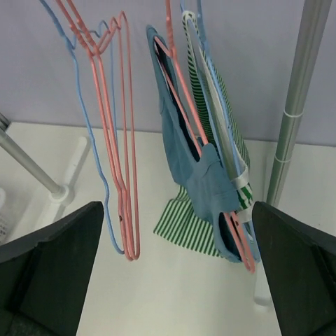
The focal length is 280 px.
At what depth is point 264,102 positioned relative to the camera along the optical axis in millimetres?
603

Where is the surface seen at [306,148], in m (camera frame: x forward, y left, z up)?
(0.673, -0.348, 0.048)

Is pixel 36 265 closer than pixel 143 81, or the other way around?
pixel 36 265

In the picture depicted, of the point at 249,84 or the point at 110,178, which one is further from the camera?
the point at 110,178

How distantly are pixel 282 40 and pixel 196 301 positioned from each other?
513mm

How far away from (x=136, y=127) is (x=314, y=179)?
0.488 m

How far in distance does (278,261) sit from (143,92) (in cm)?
61.1

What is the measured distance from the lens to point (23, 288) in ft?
0.246

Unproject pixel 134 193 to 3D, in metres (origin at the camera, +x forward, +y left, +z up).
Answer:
(0.685, 0.082, -0.064)

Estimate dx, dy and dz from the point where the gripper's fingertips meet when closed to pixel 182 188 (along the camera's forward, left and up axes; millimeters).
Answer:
(525, -31, -28)

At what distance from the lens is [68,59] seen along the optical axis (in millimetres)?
637

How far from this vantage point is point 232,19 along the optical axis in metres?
0.464

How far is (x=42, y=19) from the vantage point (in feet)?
1.833

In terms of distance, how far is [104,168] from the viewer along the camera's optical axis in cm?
75.7

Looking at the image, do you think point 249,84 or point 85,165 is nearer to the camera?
point 249,84

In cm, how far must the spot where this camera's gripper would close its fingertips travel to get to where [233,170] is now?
14.6

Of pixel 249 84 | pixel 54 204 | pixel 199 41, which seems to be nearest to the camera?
pixel 199 41

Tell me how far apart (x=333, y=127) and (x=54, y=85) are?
0.699m

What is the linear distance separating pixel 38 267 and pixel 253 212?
10.6cm

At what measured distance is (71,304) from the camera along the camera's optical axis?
0.107 m

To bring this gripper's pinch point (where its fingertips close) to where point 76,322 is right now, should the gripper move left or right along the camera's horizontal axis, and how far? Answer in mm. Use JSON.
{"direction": "left", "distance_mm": 42}

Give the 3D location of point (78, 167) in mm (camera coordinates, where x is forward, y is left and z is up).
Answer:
(761, 246, 3)

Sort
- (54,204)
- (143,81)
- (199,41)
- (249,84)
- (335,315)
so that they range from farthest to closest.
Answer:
(54,204), (143,81), (249,84), (199,41), (335,315)

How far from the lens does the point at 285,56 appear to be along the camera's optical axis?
49.6cm

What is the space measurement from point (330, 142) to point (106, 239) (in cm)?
59.2

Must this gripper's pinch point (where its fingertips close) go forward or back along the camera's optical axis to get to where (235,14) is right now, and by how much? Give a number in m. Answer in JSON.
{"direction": "forward", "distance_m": 0.306}

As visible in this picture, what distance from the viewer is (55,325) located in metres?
0.093
